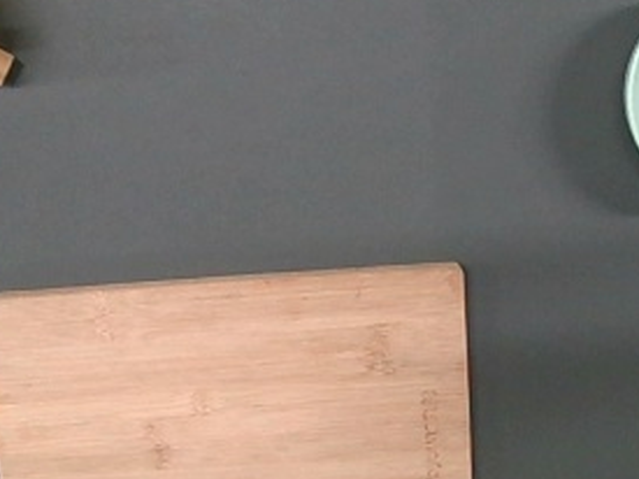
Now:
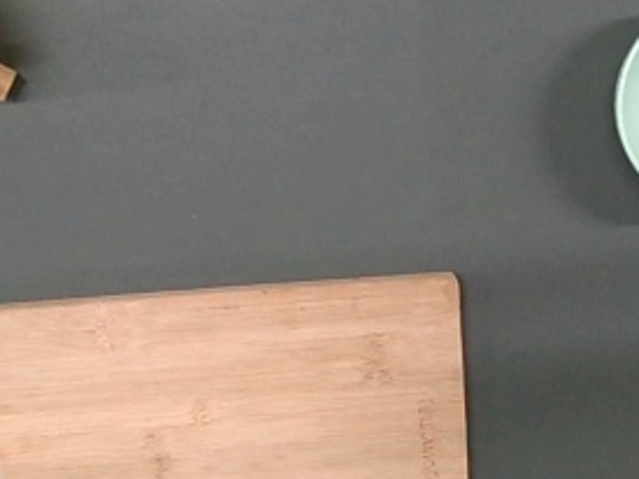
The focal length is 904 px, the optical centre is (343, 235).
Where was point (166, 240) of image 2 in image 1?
[166, 228]
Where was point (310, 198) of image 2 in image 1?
[313, 187]
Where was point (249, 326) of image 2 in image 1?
[251, 316]
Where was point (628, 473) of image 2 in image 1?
[633, 465]
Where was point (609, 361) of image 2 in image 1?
[615, 353]
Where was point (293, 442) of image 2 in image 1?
[295, 434]
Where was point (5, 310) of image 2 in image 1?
[3, 298]
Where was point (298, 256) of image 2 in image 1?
[301, 246]
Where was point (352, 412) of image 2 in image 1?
[354, 404]
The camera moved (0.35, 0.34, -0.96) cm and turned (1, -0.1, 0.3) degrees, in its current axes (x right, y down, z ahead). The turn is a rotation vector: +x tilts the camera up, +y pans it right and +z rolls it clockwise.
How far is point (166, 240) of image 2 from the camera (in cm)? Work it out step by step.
In image 1: (166, 228)
Lens distortion: small
Without the rotation = (166, 228) rotated by (-1, 0.1, -0.3) degrees = (168, 245)
Disparity in y = 245 − 240 = 5 px, too small to triangulate
Depth by eye ≈ 60.3 cm
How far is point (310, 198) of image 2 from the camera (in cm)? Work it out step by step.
In image 1: (313, 187)
Lens distortion: small
Without the rotation = (313, 187) rotated by (-1, 0.1, -0.3) degrees = (314, 203)
Disparity in y = 203 − 198 = 5 px, too small to triangulate
Depth by eye ≈ 59.9 cm
